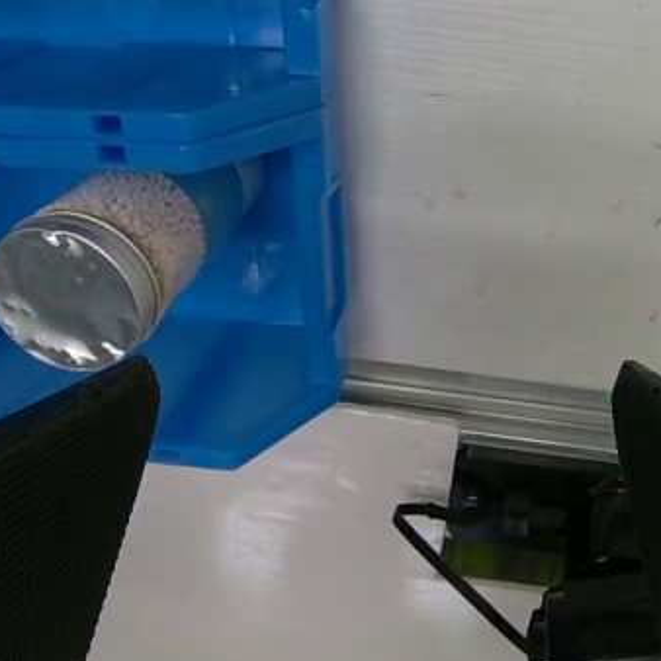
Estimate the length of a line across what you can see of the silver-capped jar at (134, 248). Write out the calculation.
Real span ≈ 5.1 cm
Opposite edges: (75, 189), (179, 292)
Span in pixels = √((179 − 75)² + (292 − 189)²) = 146 px
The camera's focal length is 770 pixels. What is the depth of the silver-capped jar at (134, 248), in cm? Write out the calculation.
Depth = focal length × real span / span in pixels = 770 × 5.1 / 146 = 26.9 cm
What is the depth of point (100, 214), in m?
0.263
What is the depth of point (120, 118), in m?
0.272
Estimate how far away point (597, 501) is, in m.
0.441
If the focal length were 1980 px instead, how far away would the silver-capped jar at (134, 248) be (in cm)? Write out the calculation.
Depth = focal length × real span / span in pixels = 1980 × 5.1 / 146 = 69.2 cm
